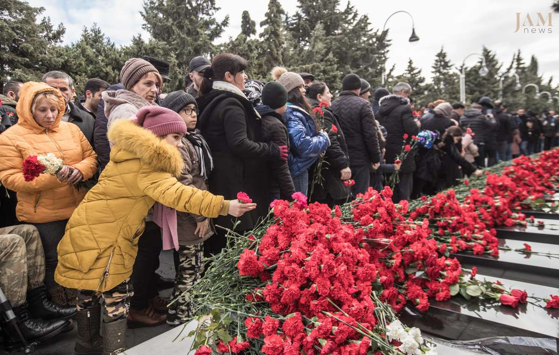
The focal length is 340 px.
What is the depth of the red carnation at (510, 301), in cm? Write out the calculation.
Edge pixels: (499, 297), (518, 303)
True size ~ 13.0 cm
Apparent size = sqrt((518 - 499)**2 + (303 - 297)**2) = 20 px
Depth = focal length * true size / apparent size = 340 * 13.0 / 20 = 221.0 cm
